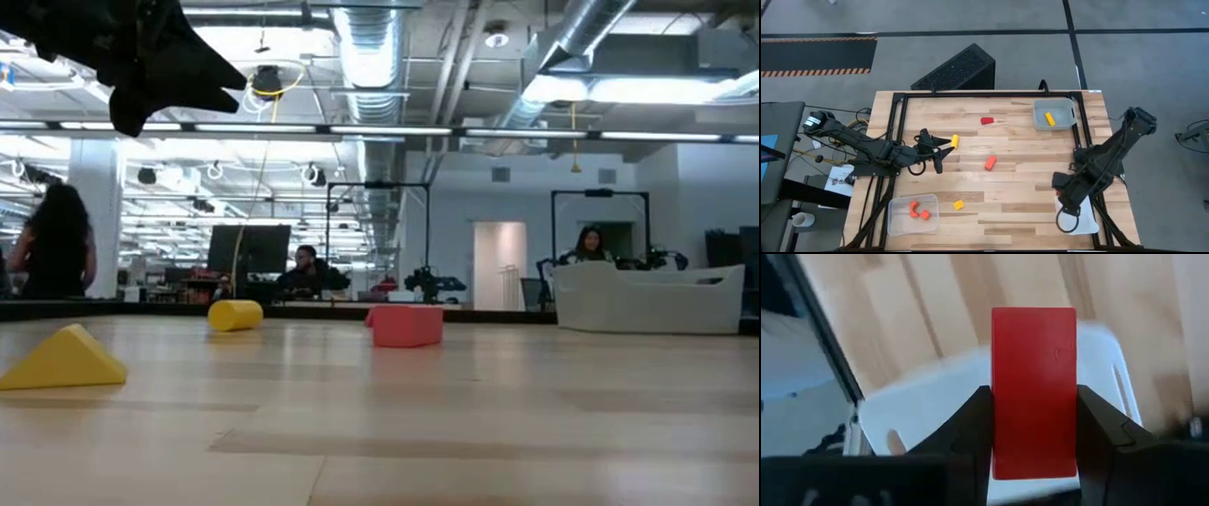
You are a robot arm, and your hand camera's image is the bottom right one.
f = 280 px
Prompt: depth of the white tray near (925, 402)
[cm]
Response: 21.7 cm

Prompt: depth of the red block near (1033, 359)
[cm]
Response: 9.7 cm

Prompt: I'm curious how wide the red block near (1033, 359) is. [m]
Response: 0.029 m

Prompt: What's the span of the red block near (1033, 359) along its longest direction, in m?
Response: 0.059 m

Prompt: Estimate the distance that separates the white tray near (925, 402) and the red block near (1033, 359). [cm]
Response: 14.2 cm

